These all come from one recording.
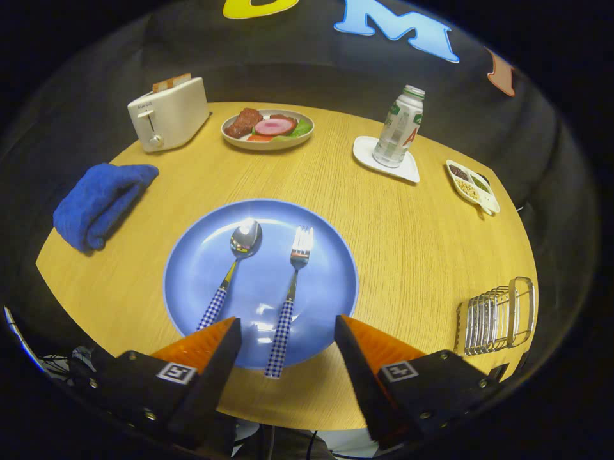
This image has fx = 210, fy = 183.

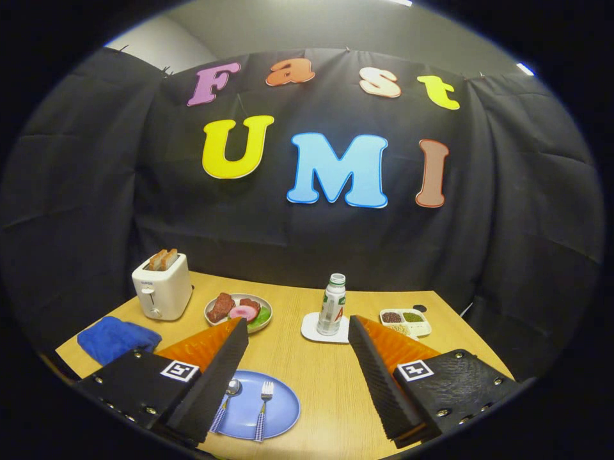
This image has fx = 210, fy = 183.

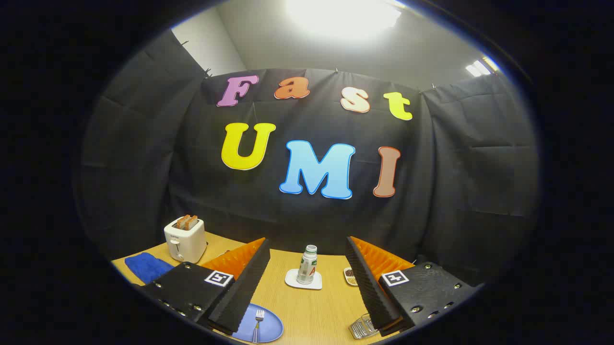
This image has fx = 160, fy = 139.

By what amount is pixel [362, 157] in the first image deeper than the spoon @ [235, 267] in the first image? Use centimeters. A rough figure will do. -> 17 centimeters
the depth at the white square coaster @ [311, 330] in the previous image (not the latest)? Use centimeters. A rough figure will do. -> 50 centimeters
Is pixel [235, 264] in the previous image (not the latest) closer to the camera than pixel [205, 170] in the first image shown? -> no
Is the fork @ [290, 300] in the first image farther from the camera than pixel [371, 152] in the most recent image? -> no
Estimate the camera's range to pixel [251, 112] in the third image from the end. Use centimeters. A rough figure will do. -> 43 centimeters
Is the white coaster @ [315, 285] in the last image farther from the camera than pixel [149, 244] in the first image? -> yes
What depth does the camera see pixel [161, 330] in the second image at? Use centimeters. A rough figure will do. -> 40 centimeters
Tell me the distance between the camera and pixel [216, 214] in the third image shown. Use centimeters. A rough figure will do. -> 74 centimeters
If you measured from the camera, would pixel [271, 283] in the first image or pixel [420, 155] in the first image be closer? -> pixel [271, 283] in the first image
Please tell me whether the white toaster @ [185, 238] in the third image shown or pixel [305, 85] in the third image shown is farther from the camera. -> pixel [305, 85] in the third image shown
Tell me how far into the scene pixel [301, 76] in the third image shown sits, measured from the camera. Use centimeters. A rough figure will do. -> 73 centimeters
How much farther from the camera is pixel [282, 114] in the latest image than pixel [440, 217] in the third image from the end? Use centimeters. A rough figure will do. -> 41 centimeters
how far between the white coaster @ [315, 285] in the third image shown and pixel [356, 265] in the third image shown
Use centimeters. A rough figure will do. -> 51 centimeters
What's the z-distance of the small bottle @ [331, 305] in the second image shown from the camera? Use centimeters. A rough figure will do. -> 48 centimeters
